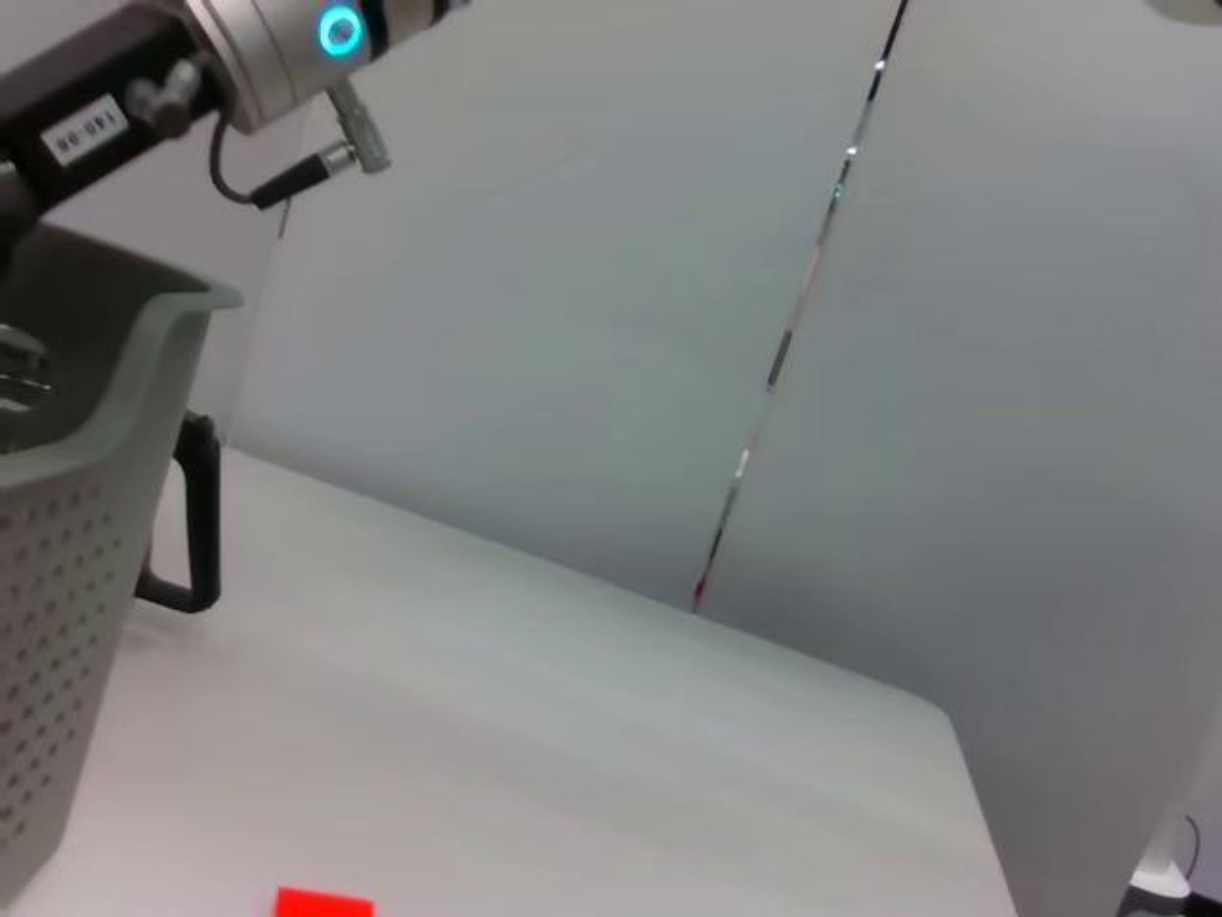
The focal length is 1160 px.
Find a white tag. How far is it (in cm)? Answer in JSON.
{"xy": [90, 132], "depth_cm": 37.2}
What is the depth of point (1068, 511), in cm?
87.1
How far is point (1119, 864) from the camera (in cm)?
91.8
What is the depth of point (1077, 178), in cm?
83.5
